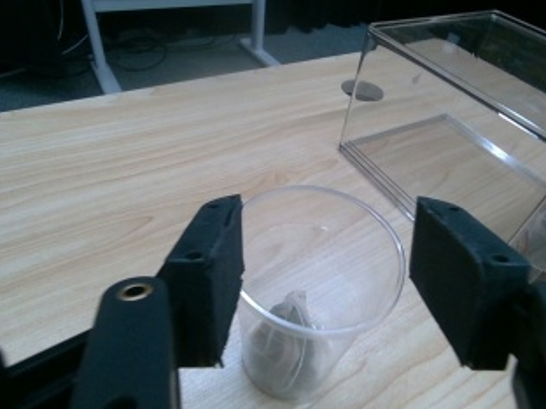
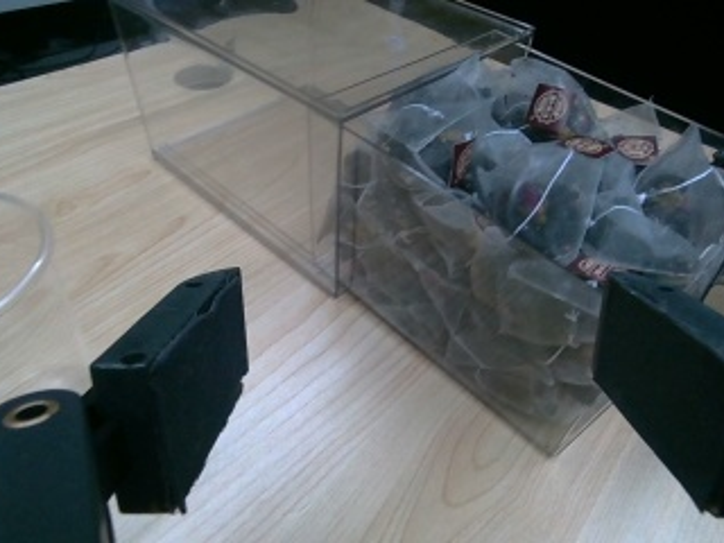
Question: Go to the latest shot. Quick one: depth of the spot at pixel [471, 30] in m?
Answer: 0.290 meters from the camera.

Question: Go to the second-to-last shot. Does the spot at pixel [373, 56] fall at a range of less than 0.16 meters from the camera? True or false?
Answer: False.

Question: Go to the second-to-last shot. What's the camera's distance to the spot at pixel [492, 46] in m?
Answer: It's roughly 0.336 meters from the lens.

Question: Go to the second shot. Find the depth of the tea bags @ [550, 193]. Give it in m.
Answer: About 0.185 meters.

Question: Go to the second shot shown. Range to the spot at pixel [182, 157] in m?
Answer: Estimated at 0.315 meters.

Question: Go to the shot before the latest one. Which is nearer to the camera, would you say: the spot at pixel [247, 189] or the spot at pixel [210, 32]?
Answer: That would be the spot at pixel [247, 189].

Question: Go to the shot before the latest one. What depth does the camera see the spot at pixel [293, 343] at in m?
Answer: I'd say 0.137 meters.

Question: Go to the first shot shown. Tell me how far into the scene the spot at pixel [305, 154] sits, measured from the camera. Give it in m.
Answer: Estimated at 0.334 meters.

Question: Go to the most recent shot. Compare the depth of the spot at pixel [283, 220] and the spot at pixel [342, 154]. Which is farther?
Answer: The spot at pixel [283, 220] is further away.

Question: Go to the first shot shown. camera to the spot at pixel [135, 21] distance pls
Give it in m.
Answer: 1.854 meters.

